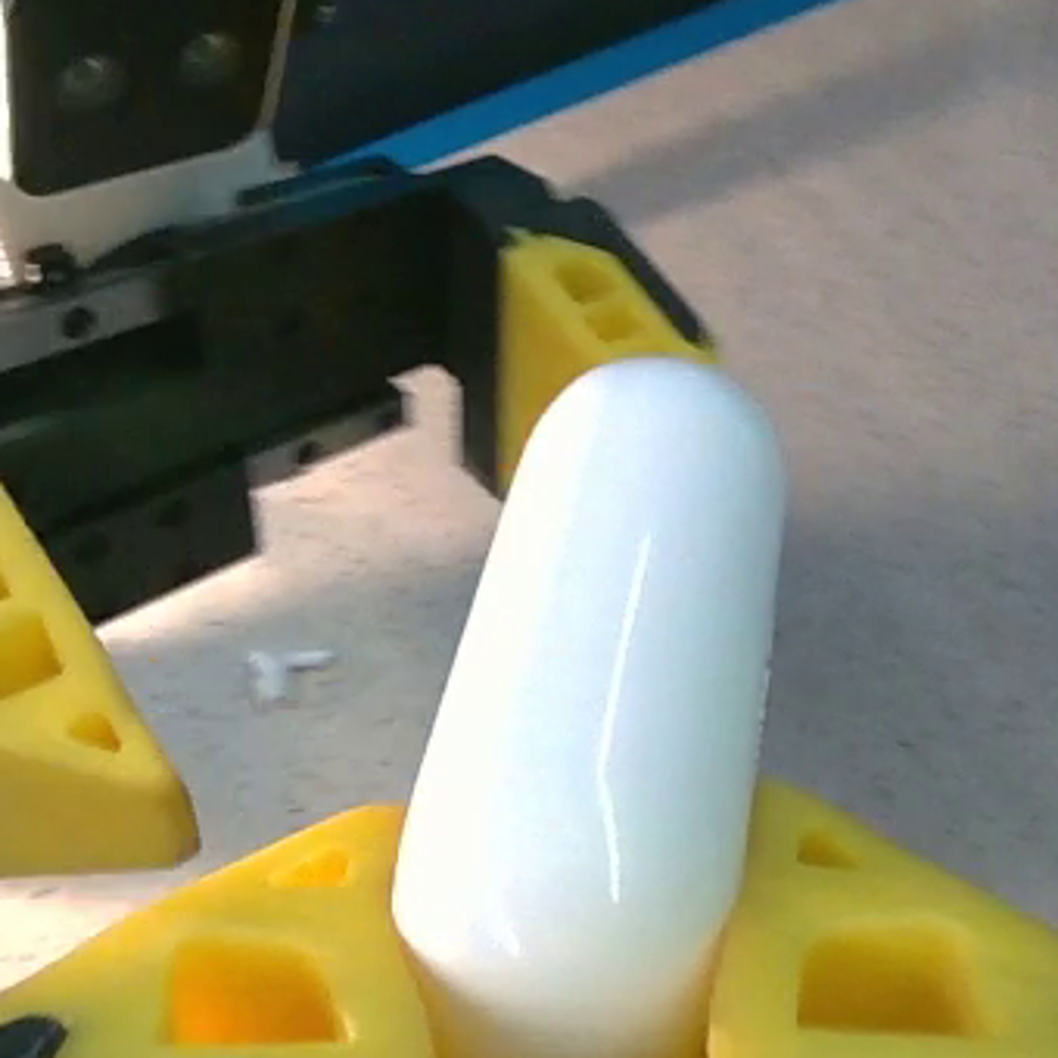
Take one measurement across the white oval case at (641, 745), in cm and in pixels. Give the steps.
Real size ≈ 2.1 cm
Endpoints: (442, 701), (755, 771)
Size in pixels = √((755 − 442)² + (771 − 701)²) = 321 px
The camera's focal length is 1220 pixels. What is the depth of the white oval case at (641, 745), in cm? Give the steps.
Depth = focal length × real size / size in pixels = 1220 × 2.1 / 321 = 8.0 cm
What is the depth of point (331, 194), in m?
0.222
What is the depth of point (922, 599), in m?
0.435
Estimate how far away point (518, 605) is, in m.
0.083
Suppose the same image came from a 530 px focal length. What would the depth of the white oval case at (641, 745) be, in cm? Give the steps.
Depth = focal length × real size / size in pixels = 530 × 2.1 / 321 = 3.5 cm
